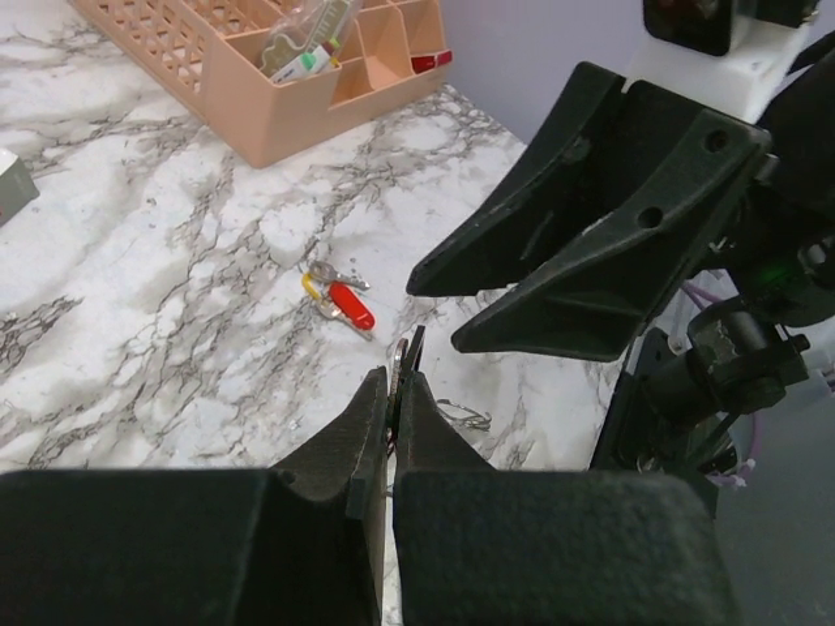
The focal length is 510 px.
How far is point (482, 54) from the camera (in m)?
0.680
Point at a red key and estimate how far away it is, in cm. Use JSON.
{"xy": [341, 292], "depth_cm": 42.3}
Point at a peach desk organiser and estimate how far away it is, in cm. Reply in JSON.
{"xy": [198, 46], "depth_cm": 42.3}
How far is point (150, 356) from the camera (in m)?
0.334
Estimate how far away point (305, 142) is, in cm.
49.7
